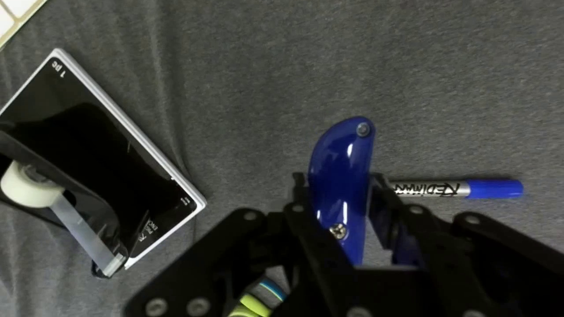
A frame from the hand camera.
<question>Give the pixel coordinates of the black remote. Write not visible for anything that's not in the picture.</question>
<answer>not visible</answer>
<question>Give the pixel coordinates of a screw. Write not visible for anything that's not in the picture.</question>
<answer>(363,129)</answer>
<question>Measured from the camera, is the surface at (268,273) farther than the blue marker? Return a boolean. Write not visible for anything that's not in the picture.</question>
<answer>True.</answer>
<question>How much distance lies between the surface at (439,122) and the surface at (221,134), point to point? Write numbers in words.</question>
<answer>Twenty centimetres.</answer>
